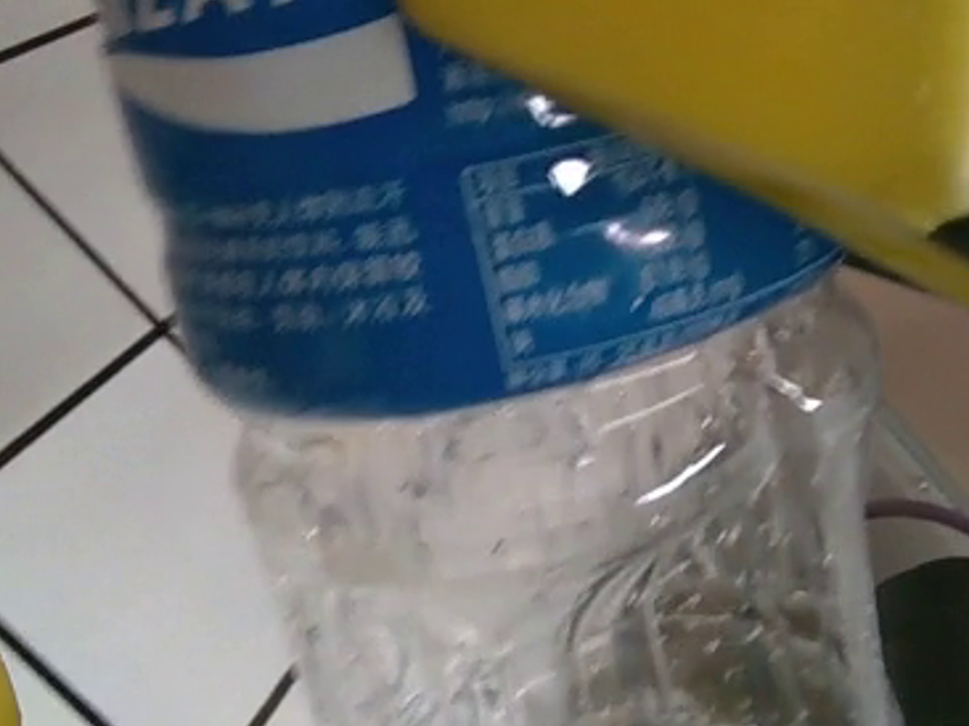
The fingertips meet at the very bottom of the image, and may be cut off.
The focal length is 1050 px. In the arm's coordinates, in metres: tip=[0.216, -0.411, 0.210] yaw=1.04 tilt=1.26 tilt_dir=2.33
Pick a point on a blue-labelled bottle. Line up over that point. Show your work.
Blue-labelled bottle: pixel (546, 380)
Where the gripper would land: (513, 700)
Error right in the picture ≈ -0.020 m, after correcting for the viewing angle (in raw pixels, the point is right of the landing spot)
Error up in the picture ≈ 0.012 m
Picture right, in the arm's axes = (cos(yaw), sin(yaw)) = (cos(1.04), sin(1.04)) = (0.506, 0.862)
Picture up, in the arm's axes = (-sin(yaw), cos(yaw)) = (-0.862, 0.506)
Move = error right × picture right + error up × picture up = -0.020 × (0.506, 0.862) + 0.012 × (-0.862, 0.506) = (-0.020, -0.011) m
Goal = tip + move = (0.216, -0.411) + (-0.020, -0.011) = (0.196, -0.422) m
Distance to move = √((-0.020)² + (-0.011)²) = 0.023 m
Already lined up (within 0.02 m)? 0.023 ≥ 0.02, so no
